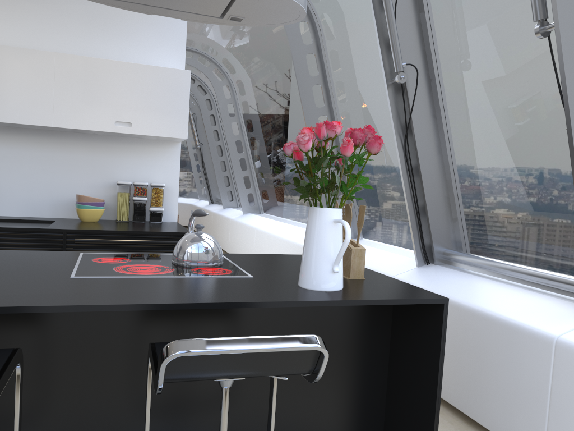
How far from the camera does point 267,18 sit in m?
2.19

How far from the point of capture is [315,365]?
1.25m

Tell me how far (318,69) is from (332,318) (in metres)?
3.33

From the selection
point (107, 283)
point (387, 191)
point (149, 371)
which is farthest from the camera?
point (387, 191)

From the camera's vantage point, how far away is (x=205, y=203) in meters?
11.5

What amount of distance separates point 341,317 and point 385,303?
35cm

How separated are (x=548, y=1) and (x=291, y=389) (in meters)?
2.14

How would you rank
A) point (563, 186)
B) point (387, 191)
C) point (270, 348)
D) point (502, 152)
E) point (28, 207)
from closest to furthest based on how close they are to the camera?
point (270, 348), point (563, 186), point (502, 152), point (28, 207), point (387, 191)

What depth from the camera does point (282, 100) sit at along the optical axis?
6.06 m

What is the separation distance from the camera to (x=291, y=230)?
590 centimetres

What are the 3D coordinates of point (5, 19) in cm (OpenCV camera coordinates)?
(-205, -142, 362)

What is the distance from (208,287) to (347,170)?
2.10 ft

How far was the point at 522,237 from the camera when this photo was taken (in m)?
2.91

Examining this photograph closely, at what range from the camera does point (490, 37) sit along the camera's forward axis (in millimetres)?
2764

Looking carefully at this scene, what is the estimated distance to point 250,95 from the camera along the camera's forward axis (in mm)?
7247

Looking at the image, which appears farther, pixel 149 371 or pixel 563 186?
pixel 563 186

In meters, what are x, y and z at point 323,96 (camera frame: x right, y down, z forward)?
(0.35, -1.15, 4.80)

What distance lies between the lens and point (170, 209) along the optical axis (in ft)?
13.5

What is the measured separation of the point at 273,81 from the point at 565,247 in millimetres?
4349

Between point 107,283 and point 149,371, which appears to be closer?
point 149,371

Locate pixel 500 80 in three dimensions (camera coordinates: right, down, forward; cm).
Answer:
(119, -75, 277)

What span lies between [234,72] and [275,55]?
1.85m

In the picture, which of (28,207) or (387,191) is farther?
(387,191)
